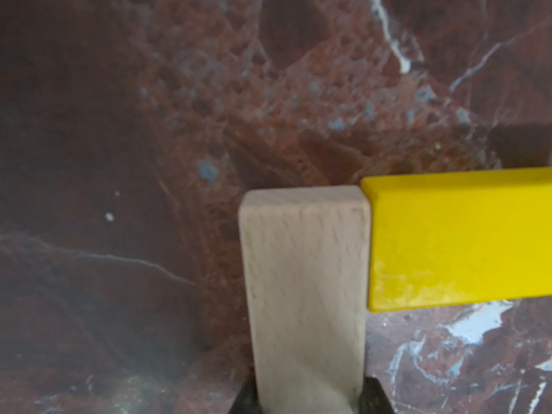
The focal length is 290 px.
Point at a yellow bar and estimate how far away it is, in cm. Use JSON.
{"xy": [530, 235], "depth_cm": 7.0}
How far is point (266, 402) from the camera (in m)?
0.08
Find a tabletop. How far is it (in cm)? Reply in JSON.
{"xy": [76, 149], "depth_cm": 6.7}
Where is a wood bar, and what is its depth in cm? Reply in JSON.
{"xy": [306, 294], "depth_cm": 6.9}
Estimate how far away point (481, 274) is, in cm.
7.3
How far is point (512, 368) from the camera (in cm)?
10.8
